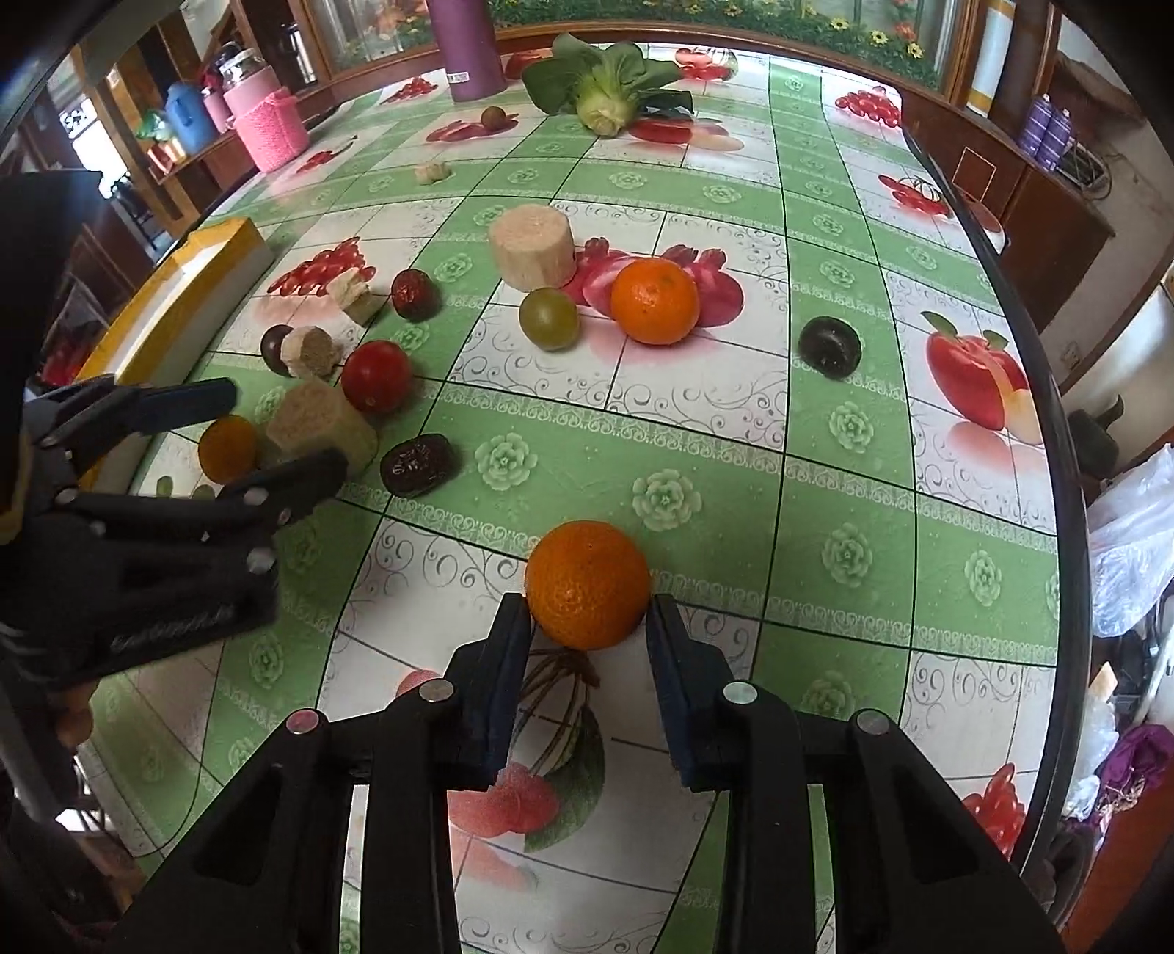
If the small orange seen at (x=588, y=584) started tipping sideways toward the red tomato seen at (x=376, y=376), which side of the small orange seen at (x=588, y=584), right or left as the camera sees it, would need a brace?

Left

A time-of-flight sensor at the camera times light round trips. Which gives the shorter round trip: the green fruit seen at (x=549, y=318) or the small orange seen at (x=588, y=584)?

The small orange

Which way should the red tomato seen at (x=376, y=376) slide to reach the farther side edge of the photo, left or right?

Right

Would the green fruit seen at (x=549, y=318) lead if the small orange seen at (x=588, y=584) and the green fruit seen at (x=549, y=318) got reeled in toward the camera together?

No

